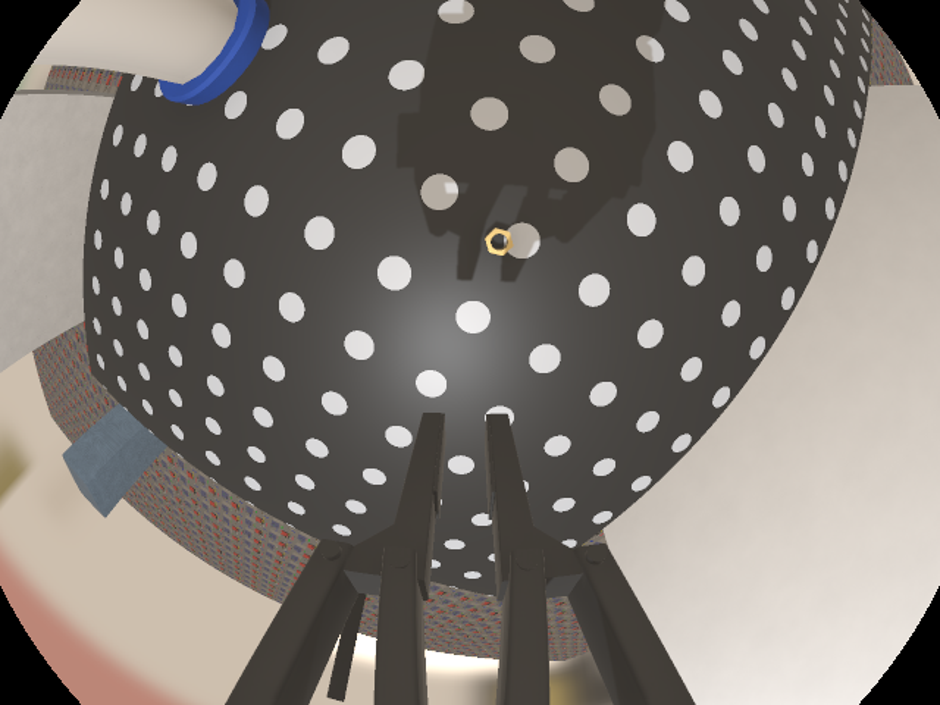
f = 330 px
Operator: Advance the TCP 0.05 metres along its approach direction: would it remain short of the nut? Answer in JSON.
Robot: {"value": true}
Operator: How far is the fingertip position from the spot at pixel x=353, y=84, in metres? Answer in JSON.
Robot: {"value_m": 0.181}
Operator: Could you work out how far sideways the hand needs to shift to line up with the nut, in metres? Answer in JSON. Positive means left.
Robot: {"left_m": -0.021}
Operator: gripper pushed 0.1 metres where it points... still short of the spot at pixel x=661, y=166? Answer in JSON.
Robot: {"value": false}
Operator: Horizontal and vertical move so the jaws point at the spot at pixel x=661, y=166, in metres? Answer in JSON. Positive means left and up.
Robot: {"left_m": -0.110, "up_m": 0.103}
Operator: The distance from the gripper fingertips to the spot at pixel x=466, y=313 is what, in metres? Answer in JSON.
Robot: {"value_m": 0.086}
Operator: vertical offset, wrist-cam image, gripper line to the nut
Use metres. Answer in JSON. Positive means up.
Robot: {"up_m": 0.050}
